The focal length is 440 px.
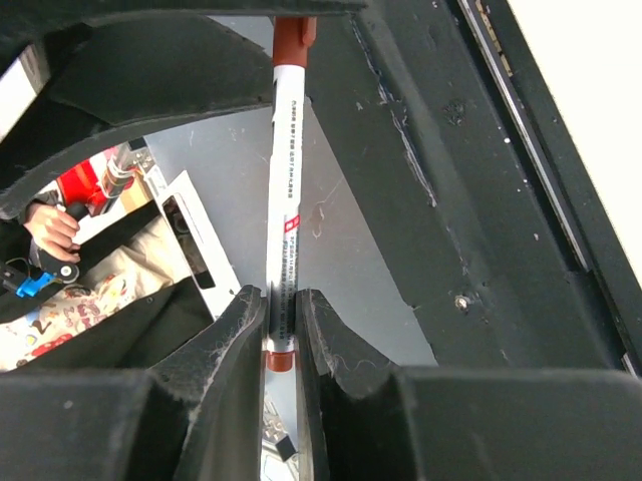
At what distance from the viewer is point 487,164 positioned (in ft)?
0.861

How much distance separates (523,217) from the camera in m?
0.259

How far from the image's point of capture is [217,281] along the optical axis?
0.626 m

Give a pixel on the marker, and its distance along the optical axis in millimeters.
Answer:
(284,180), 138 millimeters

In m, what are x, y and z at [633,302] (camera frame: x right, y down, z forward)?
(0.161, 0.032, 0.235)

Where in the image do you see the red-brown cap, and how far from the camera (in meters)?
(293, 28), 0.130 meters

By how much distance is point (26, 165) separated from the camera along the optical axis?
0.126 metres

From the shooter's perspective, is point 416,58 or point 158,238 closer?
point 416,58

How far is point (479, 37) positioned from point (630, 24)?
68mm

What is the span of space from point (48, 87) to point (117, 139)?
0.086 feet

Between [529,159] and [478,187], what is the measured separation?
34 millimetres

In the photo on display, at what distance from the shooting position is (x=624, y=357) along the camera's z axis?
0.820 ft

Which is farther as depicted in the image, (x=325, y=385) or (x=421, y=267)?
(x=421, y=267)

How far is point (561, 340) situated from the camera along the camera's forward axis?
271mm

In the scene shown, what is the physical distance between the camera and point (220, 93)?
157 mm

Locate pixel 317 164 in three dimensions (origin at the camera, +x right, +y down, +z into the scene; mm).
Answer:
(-4, -64, 372)

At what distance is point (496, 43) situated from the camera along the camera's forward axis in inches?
9.15

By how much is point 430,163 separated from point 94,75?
8.24 inches

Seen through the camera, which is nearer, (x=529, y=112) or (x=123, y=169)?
(x=529, y=112)
